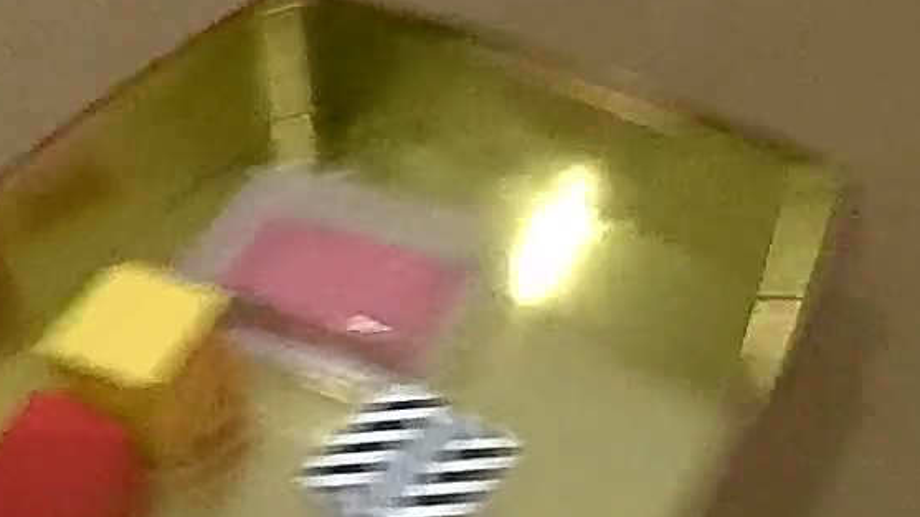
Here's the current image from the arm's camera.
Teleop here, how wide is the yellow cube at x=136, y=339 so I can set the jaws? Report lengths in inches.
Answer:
2.0 inches
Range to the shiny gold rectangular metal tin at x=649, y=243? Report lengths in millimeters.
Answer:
265 millimeters
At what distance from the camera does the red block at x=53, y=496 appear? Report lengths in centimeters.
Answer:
21.1 centimeters
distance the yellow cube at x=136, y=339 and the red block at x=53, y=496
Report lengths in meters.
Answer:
0.040 meters
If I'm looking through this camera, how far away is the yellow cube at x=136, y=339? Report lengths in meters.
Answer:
0.219 meters
